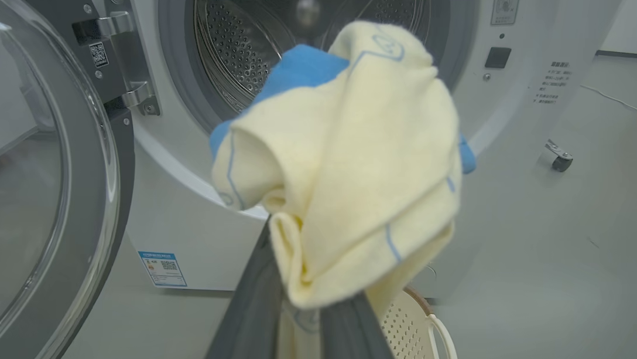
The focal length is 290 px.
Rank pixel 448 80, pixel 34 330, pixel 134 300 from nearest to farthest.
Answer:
pixel 34 330 < pixel 448 80 < pixel 134 300

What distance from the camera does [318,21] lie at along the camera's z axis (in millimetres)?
344

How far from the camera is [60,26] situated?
20.4 centimetres

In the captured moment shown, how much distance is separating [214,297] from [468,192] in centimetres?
51.0

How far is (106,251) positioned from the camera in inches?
8.44

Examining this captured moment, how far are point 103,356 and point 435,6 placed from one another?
73.8 cm

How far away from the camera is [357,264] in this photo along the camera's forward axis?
66mm

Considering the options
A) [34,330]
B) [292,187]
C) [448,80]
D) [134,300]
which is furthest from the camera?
[134,300]

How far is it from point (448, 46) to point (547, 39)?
0.321 feet

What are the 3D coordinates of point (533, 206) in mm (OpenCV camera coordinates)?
(625, 80, 861)

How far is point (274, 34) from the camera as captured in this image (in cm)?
35.2

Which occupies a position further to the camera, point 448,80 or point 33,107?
point 448,80

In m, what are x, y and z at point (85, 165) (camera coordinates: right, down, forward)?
(-0.188, -0.011, 0.212)

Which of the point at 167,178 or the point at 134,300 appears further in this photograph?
the point at 134,300

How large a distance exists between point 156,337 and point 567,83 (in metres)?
0.73

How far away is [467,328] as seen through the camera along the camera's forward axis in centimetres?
56.4

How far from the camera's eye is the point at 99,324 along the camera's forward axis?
0.52m

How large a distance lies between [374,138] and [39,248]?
31.7 centimetres

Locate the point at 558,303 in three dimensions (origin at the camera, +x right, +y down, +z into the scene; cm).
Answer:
(50.1, 25.8, 61.5)

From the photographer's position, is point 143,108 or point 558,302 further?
point 558,302

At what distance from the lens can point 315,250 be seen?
0.07m

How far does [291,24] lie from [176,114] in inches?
7.29

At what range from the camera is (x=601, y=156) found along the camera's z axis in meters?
1.13
